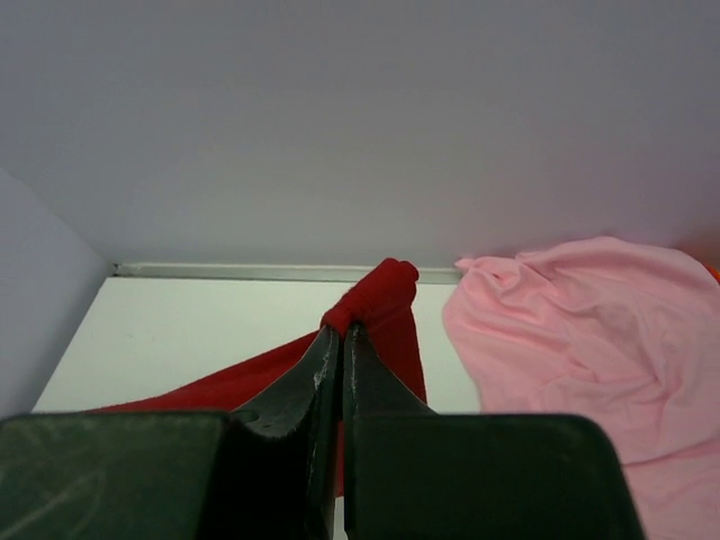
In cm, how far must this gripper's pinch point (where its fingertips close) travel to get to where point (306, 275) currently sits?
69.9

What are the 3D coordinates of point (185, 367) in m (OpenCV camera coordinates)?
(-0.307, 0.163, 0.768)

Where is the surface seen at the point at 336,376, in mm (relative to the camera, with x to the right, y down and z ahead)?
(-6, 23, 98)

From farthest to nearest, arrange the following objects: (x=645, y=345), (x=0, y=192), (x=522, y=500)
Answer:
(x=0, y=192), (x=645, y=345), (x=522, y=500)

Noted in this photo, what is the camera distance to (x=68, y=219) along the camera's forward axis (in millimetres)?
859

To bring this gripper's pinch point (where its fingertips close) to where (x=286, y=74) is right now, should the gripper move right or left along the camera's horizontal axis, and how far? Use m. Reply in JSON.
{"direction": "left", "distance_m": 0.084}

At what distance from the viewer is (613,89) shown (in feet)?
1.536

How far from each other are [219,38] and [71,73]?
0.226m

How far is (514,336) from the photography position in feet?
2.223

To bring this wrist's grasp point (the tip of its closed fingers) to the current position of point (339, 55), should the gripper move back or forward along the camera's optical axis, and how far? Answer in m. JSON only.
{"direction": "forward", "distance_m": 0.339}

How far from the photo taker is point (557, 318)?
2.213 ft

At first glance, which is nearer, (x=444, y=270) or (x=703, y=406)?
(x=703, y=406)

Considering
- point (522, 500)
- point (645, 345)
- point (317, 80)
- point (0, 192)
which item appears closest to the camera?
point (522, 500)

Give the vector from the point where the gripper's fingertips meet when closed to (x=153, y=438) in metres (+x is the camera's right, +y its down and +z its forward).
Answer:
(-0.010, -0.007, -0.116)

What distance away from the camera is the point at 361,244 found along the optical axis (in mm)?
774

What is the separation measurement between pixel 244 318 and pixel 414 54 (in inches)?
20.96

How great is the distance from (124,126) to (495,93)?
50.6 cm

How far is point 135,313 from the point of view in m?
0.866

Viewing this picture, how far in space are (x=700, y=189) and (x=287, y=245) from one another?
62.3 centimetres

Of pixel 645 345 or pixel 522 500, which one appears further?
pixel 645 345

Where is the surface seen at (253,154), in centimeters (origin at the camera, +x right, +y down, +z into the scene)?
(-15.5, -17.0, 63.6)

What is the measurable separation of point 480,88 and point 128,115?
471 mm

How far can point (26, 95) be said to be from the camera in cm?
60.8

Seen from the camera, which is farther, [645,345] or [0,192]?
[0,192]

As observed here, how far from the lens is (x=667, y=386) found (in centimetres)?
57.6

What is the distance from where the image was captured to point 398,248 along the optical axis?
763 millimetres

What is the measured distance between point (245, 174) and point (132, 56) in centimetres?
20.8
